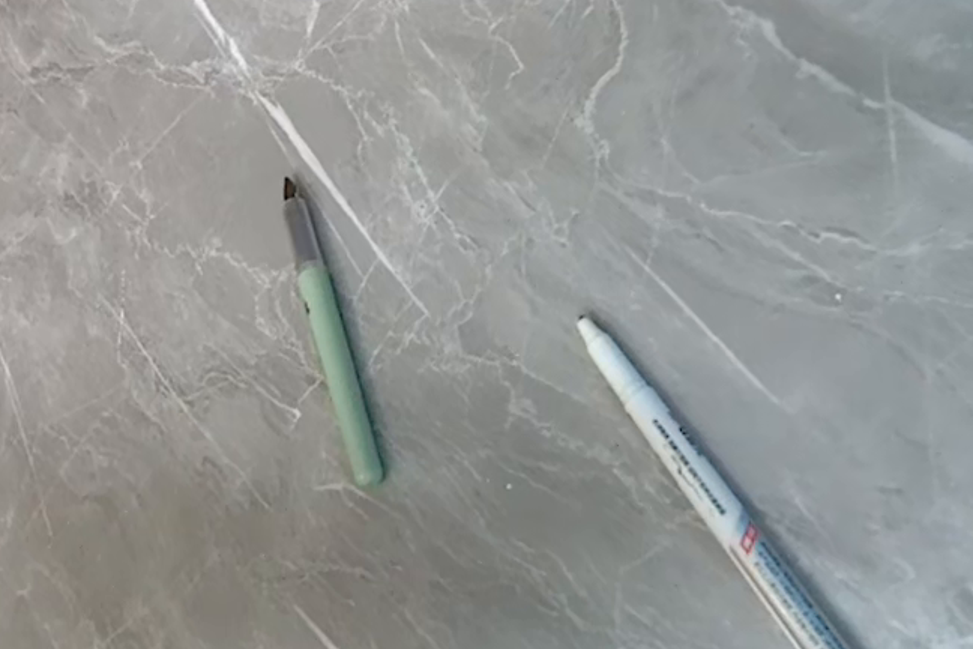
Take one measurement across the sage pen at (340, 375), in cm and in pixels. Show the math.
Real size ≈ 12.1 cm
Edges: (285, 180), (372, 486)
Size in the image = √((372 − 285)² + (486 − 180)²) = 318 px
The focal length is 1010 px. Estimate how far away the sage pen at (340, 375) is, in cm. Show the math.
Distance = focal length × real size / size in the image = 1010 × 12.1 / 318 = 38.4 cm
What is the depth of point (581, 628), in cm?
30.2
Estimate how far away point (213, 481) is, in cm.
41.3
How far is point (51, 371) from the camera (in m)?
0.500
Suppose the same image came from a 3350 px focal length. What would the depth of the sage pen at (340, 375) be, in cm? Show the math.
Distance = focal length × real size / size in the image = 3350 × 12.1 / 318 = 127.5 cm
